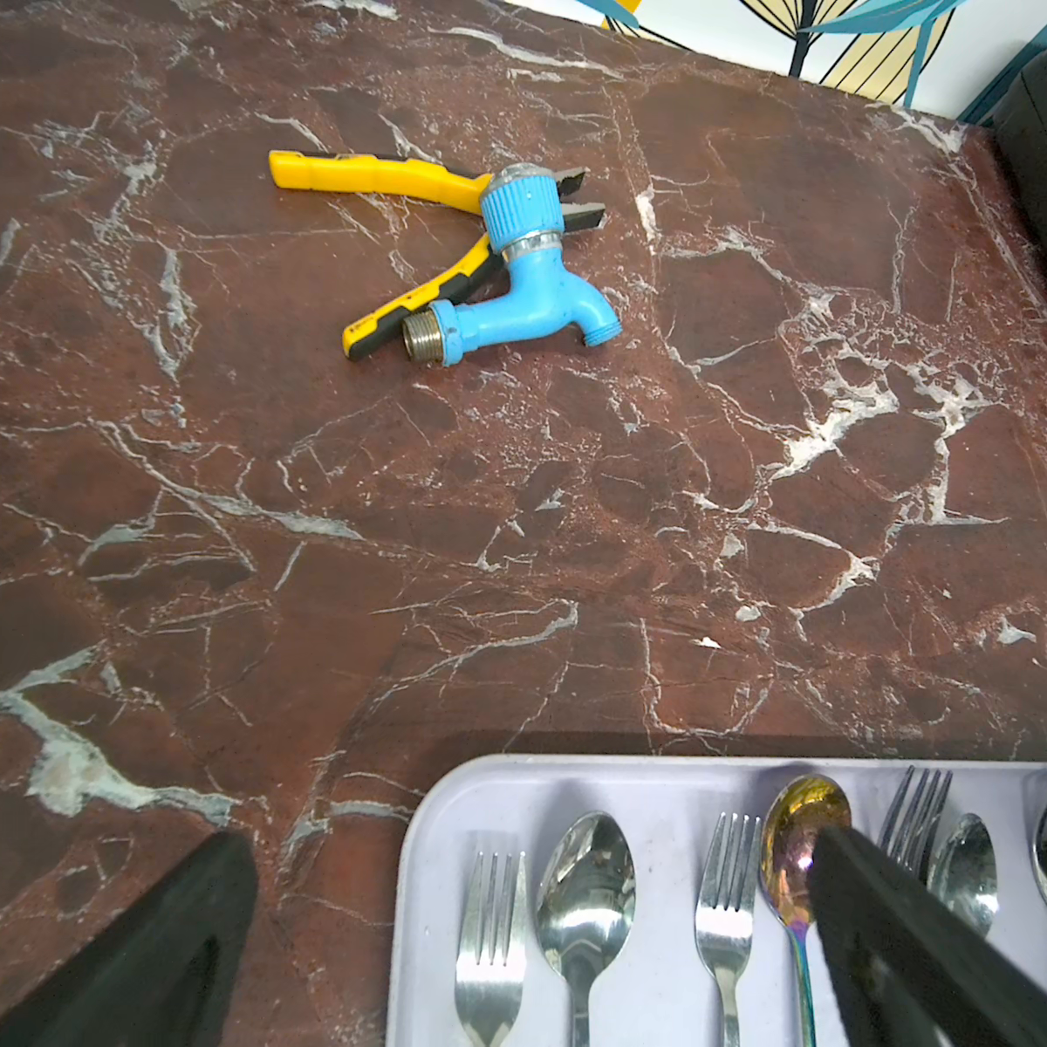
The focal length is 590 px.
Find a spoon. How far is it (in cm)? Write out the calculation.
Position in the image: (587, 896)
Opposite edges: (536, 917), (625, 939)
Size in pixels = √((625 − 536)² + (939 − 917)²) = 92 px
Actual size ≈ 3.2 cm
Distance = focal length × actual size ÷ size in pixels = 590 × 3.2 ÷ 92 = 20.5 cm
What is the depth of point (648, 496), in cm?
29.0
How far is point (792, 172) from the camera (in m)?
0.41
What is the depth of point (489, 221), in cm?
28.0
